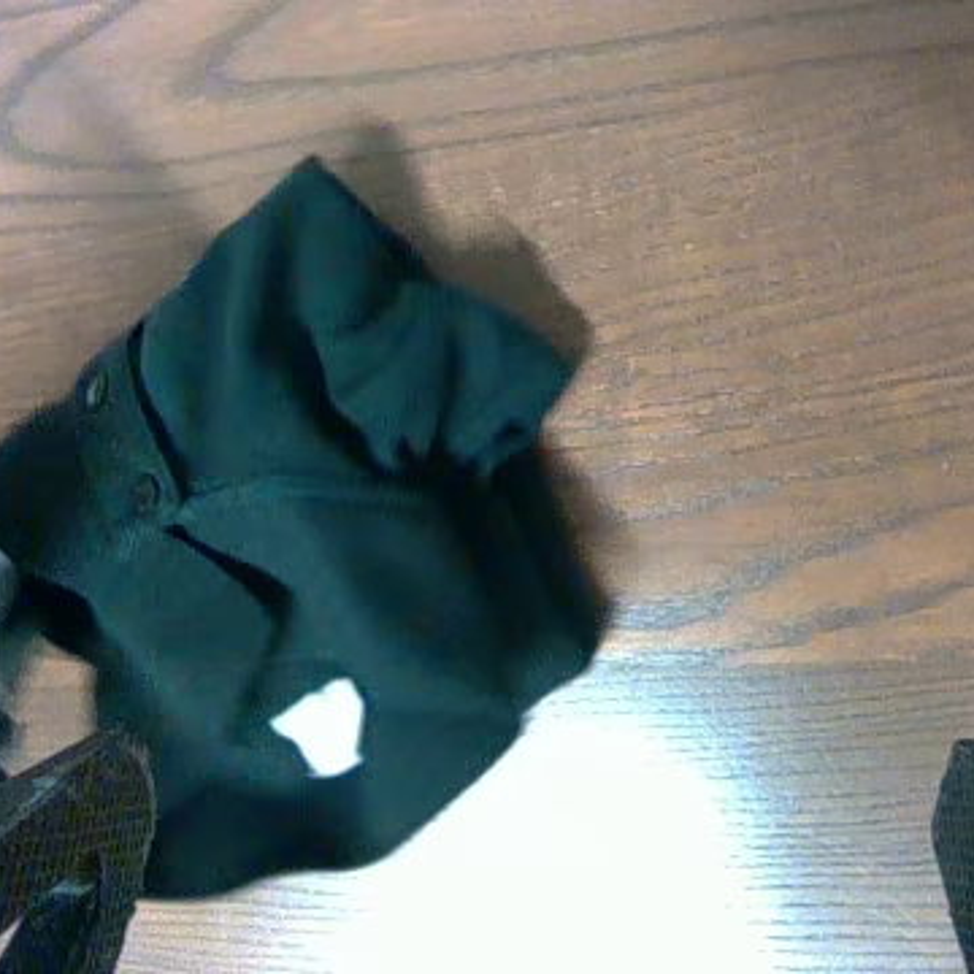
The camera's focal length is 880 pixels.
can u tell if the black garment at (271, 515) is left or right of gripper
Left
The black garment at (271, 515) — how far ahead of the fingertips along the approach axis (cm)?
19.0 centimeters
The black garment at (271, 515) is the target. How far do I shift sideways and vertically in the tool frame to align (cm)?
Left: 9.2 centimeters; down: 6.1 centimeters
